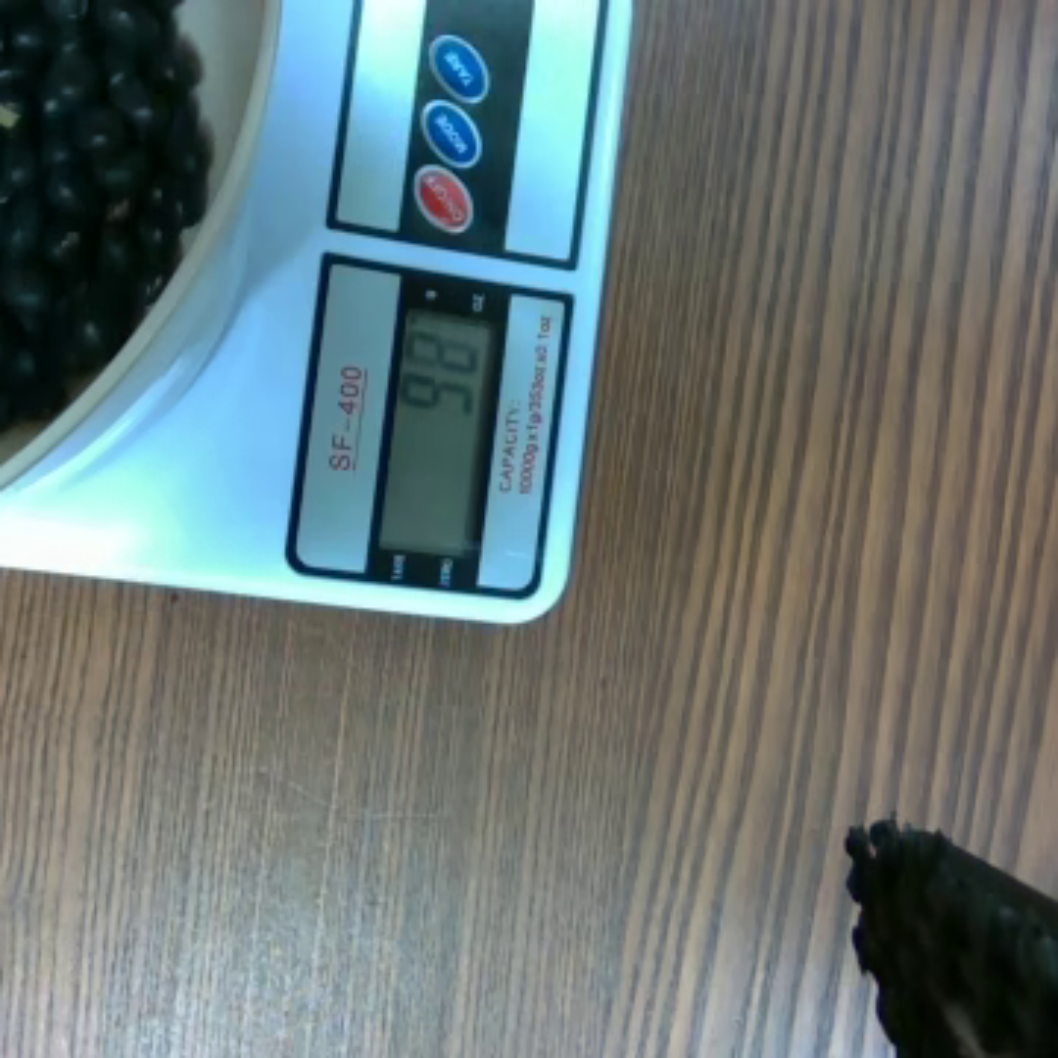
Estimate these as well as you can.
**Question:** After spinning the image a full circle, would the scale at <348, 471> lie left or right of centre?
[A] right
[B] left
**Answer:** [B] left

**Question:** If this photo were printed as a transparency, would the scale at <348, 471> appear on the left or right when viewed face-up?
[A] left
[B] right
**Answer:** [A] left

